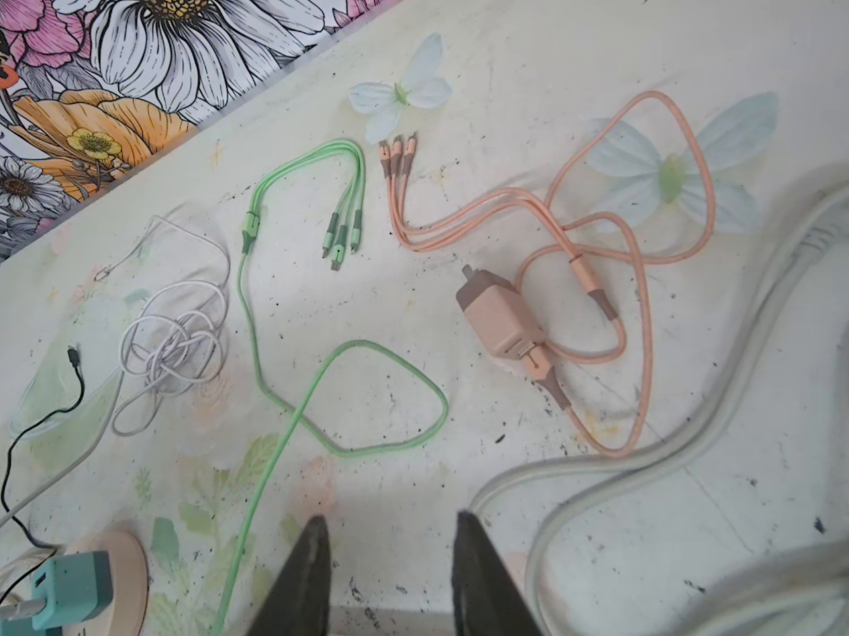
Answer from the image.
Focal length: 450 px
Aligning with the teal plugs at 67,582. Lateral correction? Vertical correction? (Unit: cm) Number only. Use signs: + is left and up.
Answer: [24.7, -25.8]
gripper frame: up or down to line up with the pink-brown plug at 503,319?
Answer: down
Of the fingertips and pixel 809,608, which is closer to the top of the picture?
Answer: the fingertips
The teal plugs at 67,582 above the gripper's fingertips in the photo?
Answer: no
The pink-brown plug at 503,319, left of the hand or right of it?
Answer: right
